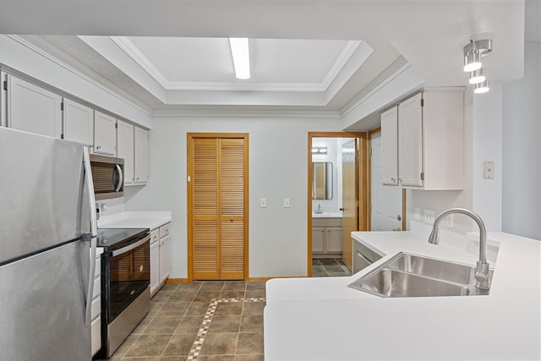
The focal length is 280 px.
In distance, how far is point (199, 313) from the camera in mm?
2936

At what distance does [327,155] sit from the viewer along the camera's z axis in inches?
211

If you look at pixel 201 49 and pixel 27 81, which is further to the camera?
pixel 201 49

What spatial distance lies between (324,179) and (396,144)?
9.54 ft

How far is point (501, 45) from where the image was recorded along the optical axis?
141 cm

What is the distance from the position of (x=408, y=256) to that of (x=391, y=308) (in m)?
1.23

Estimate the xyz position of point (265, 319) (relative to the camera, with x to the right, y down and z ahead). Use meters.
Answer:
(-0.02, 0.41, 0.84)

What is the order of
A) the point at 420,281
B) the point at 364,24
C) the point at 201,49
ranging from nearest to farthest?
1. the point at 364,24
2. the point at 420,281
3. the point at 201,49

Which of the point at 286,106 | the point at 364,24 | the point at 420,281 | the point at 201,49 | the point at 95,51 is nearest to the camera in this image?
the point at 364,24

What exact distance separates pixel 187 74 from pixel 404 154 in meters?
2.37

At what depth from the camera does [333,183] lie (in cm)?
536

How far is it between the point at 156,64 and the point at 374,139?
276cm

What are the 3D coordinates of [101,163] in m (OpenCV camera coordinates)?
(-1.37, -0.14, 2.29)

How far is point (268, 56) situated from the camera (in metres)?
2.60

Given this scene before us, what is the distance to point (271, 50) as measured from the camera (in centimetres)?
248

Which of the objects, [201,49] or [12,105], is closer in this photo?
[12,105]

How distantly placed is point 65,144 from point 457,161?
97.7 inches

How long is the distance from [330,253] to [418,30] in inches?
158

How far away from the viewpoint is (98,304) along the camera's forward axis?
210cm

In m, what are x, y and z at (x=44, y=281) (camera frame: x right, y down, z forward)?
(-0.98, 0.43, 1.22)

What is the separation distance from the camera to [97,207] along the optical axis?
3.05 meters

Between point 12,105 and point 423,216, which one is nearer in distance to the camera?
point 12,105

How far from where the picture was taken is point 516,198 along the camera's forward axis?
213 cm
